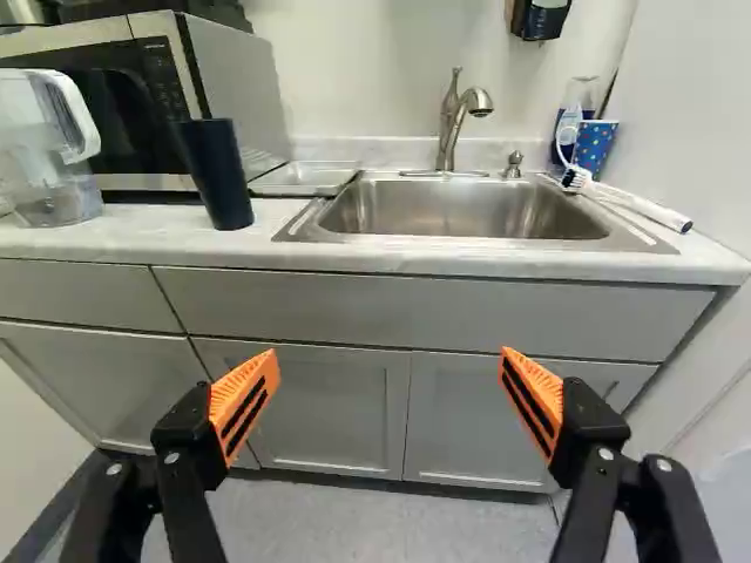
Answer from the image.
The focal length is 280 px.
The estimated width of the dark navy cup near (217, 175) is 8 centimetres.
